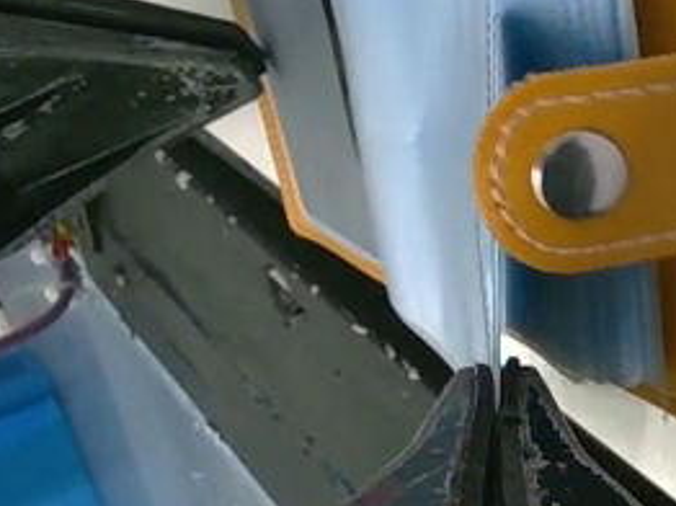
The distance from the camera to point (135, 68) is twenty-three centimetres.
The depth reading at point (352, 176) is twenty-one centimetres.
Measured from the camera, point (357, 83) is eighteen centimetres away.
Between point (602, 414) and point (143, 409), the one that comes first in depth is point (602, 414).
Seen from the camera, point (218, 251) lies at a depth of thirty-four centimetres.
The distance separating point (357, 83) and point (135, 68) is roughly seven centimetres.
